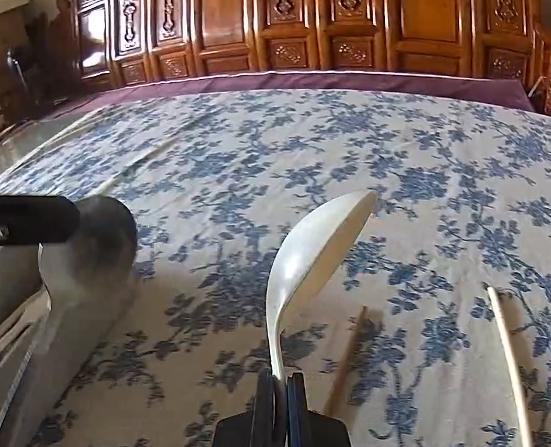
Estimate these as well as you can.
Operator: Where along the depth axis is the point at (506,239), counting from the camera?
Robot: 27.3 cm
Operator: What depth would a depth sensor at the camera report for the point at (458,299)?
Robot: 23.2 cm
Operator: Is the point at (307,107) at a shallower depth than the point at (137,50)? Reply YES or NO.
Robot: YES
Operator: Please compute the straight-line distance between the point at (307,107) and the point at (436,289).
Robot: 38.5 cm
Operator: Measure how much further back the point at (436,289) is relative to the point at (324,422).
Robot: 15.2 cm
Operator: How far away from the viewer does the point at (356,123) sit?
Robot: 48.8 cm
